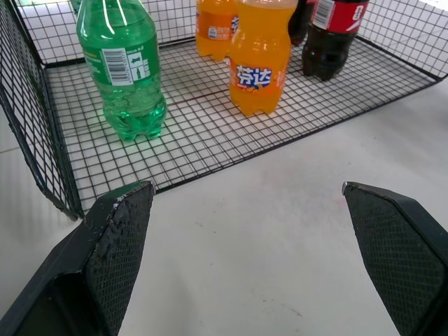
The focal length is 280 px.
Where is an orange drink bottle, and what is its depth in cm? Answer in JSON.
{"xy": [260, 50], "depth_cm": 25.3}
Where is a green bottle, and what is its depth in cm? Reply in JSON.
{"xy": [115, 29], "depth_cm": 19.9}
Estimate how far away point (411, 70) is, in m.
0.398
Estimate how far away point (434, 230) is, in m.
0.064
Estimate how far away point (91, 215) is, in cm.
7.0
